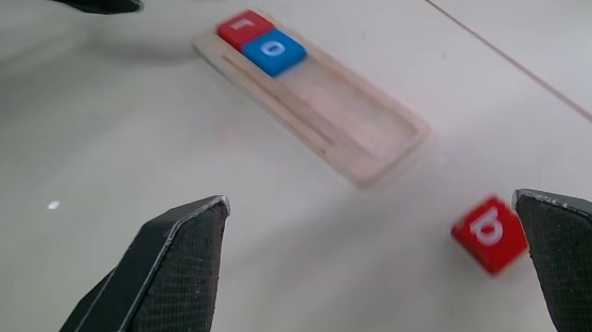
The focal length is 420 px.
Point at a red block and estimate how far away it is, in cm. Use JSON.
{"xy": [491, 231], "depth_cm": 20.2}
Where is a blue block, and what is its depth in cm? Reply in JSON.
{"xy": [274, 51], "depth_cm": 27.9}
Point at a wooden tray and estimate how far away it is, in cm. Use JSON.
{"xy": [357, 127], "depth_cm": 25.2}
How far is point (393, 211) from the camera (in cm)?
21.7
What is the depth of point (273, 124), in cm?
25.3
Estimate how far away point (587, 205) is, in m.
0.08
